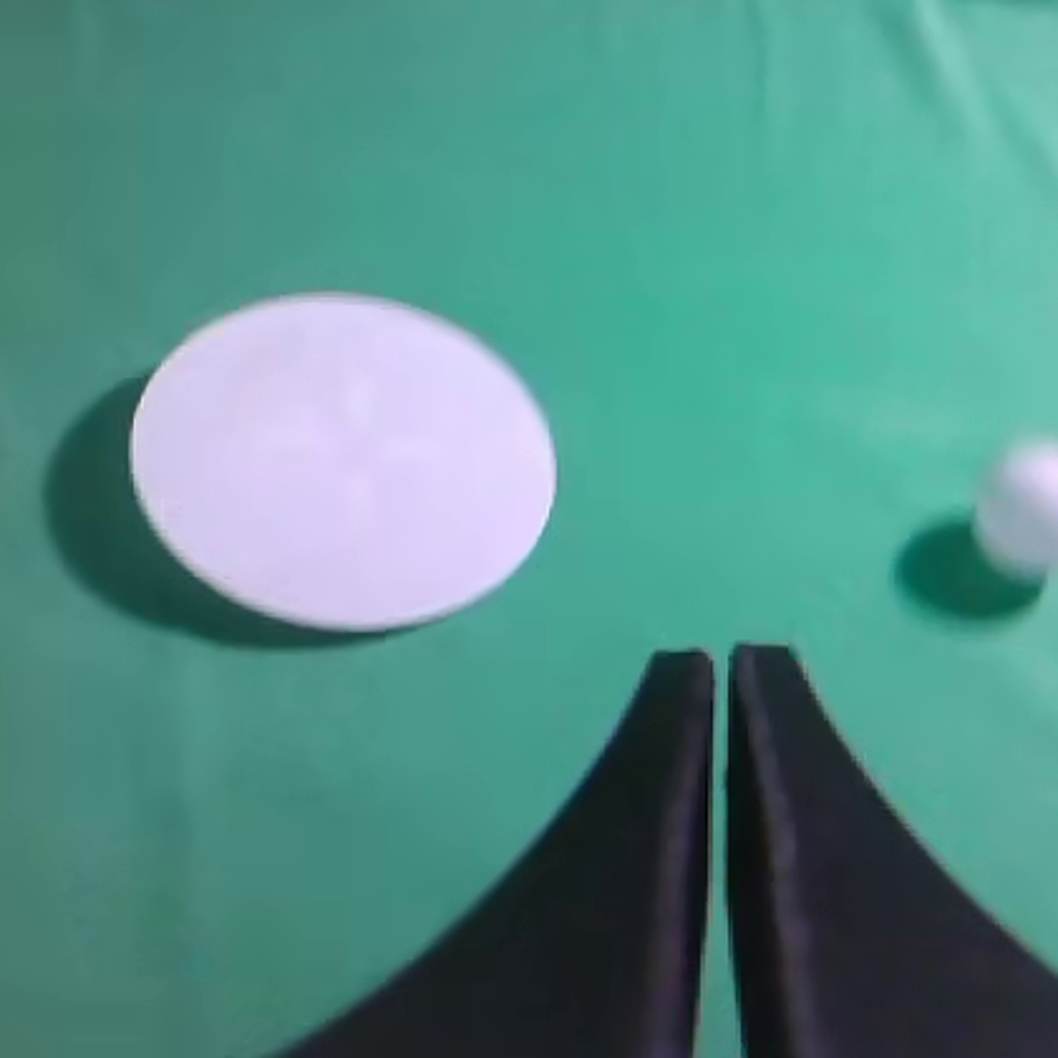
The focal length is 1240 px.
**Question:** Please work out how wide the plate is. No need to be exact. Tell me briefly.
**Answer:** The width across the plate works out to 12 centimetres.

**Question:** What's the camera depth reading for the plate? No need to be exact. Tell me briefly.
**Answer:** From the lens, the plate is about 36 centimetres away.

